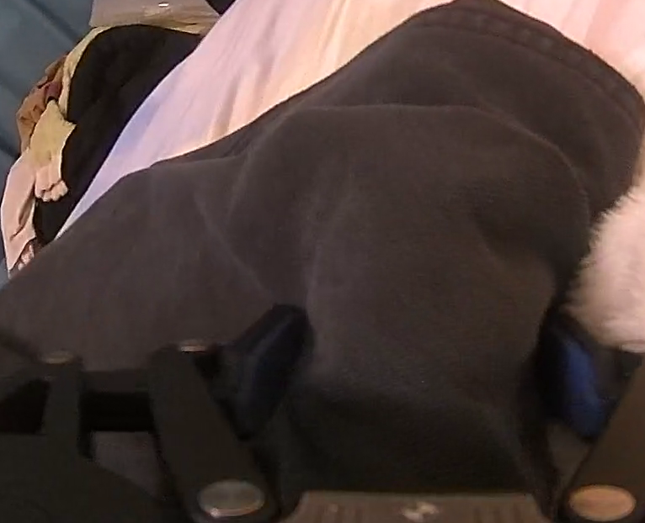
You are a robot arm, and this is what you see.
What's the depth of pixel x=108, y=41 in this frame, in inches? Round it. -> 44
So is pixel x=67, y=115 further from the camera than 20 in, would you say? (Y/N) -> Y.
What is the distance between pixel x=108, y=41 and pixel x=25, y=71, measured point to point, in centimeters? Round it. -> 50
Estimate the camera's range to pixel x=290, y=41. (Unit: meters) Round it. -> 0.39
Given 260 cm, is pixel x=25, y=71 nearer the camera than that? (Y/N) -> Y.
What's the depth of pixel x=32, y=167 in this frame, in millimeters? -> 1205
